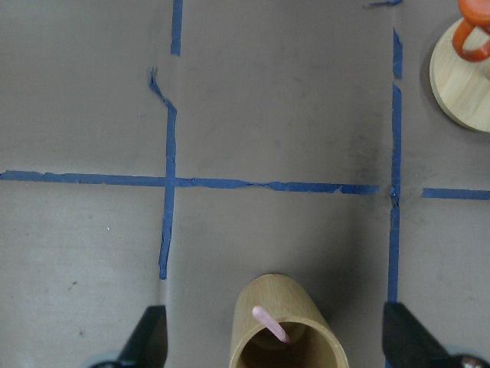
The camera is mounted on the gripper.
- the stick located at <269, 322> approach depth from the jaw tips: 0.075 metres
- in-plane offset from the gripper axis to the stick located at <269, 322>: 0.003 metres to the right, 0.042 metres down
